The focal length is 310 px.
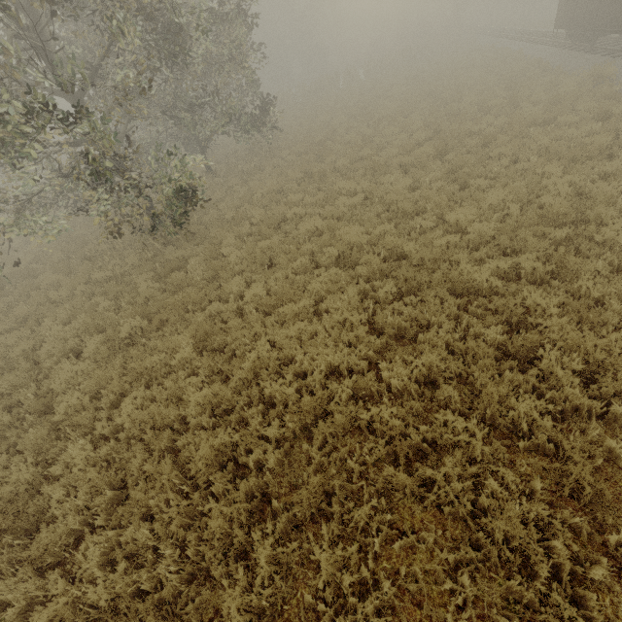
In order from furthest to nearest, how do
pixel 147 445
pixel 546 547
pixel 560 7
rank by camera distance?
pixel 560 7, pixel 147 445, pixel 546 547

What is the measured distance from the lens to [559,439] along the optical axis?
390 cm

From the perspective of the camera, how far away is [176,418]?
575 centimetres

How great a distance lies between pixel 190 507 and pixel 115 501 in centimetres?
158

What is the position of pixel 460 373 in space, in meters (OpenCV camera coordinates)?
(2.52, 1.06, 5.25)

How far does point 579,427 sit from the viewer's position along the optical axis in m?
4.24

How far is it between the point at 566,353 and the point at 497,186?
260 inches

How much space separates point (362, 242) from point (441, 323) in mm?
3408

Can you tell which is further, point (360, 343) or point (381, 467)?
point (360, 343)

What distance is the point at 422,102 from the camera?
1970 centimetres

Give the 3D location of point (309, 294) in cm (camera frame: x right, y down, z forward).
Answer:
(-3, -38, 743)

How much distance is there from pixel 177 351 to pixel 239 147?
63.4 feet

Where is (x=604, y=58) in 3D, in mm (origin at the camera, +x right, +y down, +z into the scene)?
(15125, -12975, 16000)

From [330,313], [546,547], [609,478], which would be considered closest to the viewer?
[546,547]

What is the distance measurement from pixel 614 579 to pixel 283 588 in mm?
3456

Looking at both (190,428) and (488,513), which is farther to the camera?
(190,428)

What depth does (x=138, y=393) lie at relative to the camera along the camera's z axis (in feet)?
20.3

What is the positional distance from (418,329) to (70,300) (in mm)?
11140

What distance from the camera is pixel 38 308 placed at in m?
9.84

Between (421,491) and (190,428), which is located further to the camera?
(190,428)

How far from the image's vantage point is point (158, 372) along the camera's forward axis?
663 centimetres

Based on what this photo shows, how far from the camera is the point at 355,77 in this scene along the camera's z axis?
33656 mm

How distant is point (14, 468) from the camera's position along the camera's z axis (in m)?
5.59
